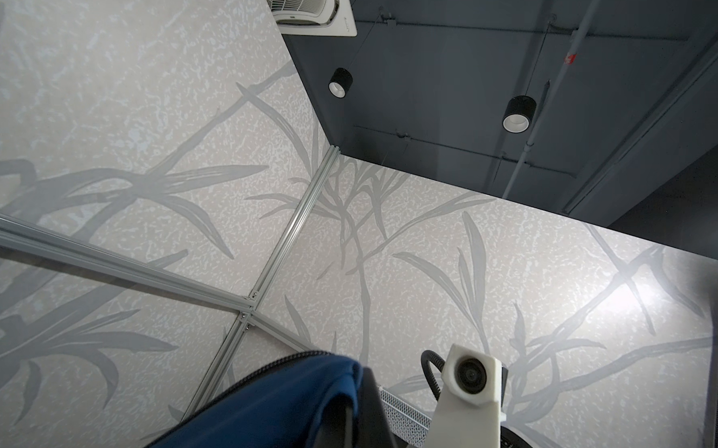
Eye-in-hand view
What is the true 3D distance from the jacket located at (263, 414) to the point at (479, 355)? Measure in centimeters.
=> 15.9 centimetres
How far does the jacket located at (263, 414) lie from the point of view of this shot? Measure in centimeters.
=> 7.9 centimetres
Between the point at (479, 355) and the point at (380, 226), which is nearer the lens?
=> the point at (479, 355)
Distance of the point at (574, 246) from the lens? Measure in centimeters.
=> 69.2 centimetres
does the camera sit more than 40 centimetres from the point at (646, 437)
=> yep
